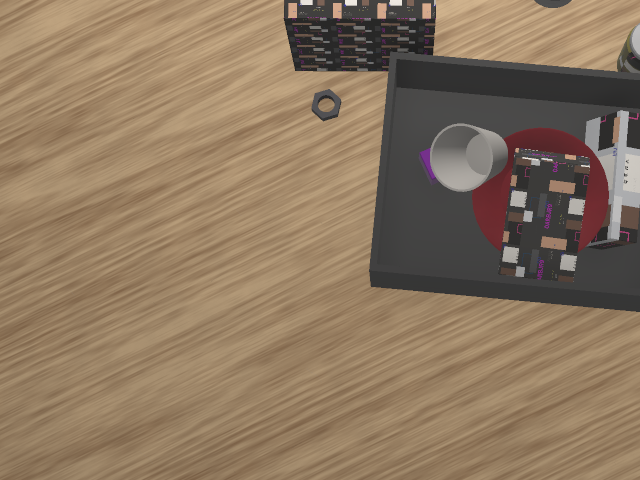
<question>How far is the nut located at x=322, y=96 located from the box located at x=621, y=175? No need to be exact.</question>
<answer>0.4 metres.</answer>
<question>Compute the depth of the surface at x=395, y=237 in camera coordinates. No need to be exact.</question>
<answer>2.7 metres.</answer>
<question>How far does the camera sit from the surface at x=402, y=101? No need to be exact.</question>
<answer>2.8 metres.</answer>
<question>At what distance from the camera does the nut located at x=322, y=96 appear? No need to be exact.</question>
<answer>2.7 metres.</answer>
